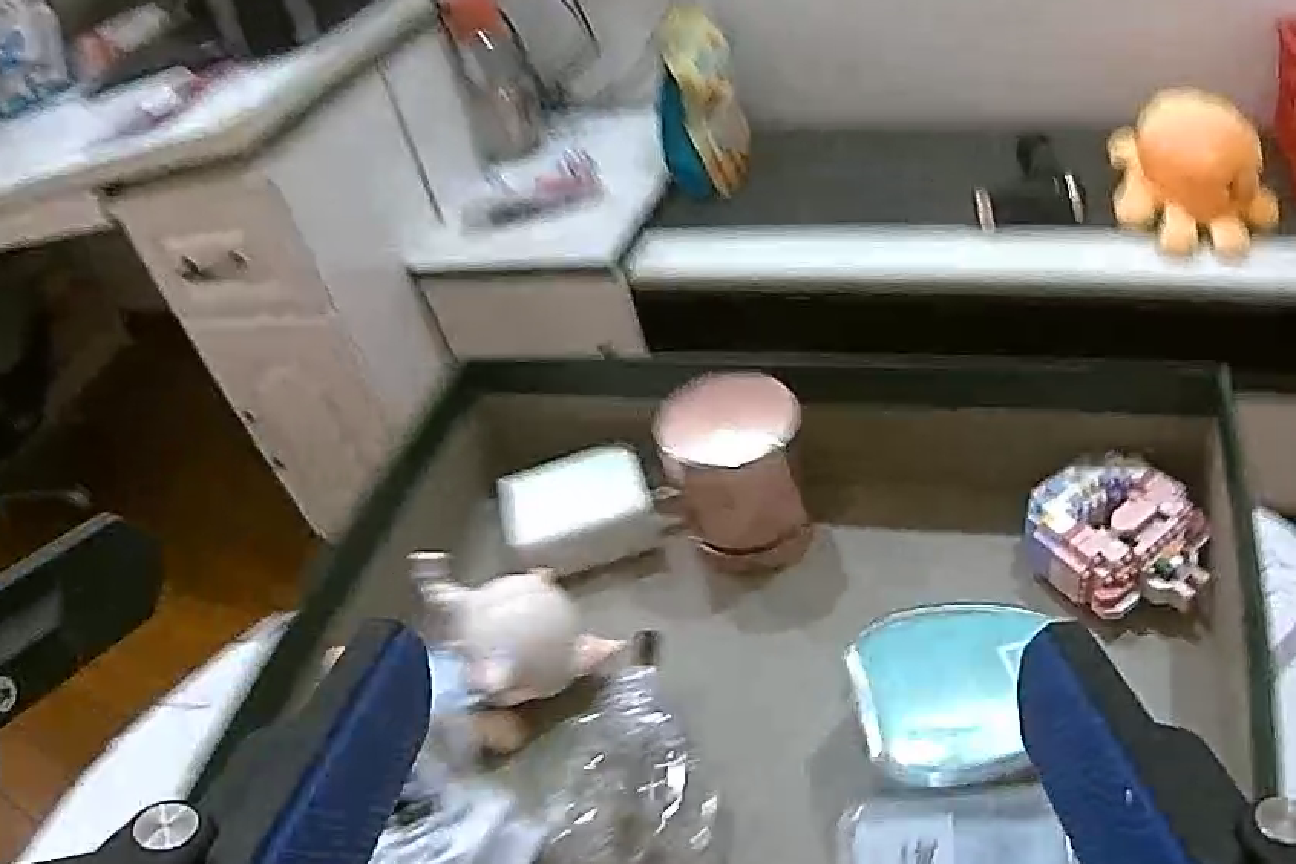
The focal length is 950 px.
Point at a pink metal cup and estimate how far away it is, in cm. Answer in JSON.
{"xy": [733, 463], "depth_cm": 28.9}
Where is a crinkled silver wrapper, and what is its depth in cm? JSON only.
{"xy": [621, 794], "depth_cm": 24.8}
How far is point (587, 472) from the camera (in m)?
0.34
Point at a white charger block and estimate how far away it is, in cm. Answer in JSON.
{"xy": [578, 512], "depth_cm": 32.3}
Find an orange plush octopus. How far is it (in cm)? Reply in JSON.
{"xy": [1191, 167], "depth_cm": 87.3}
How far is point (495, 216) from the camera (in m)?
1.18
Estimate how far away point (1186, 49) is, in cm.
105.7
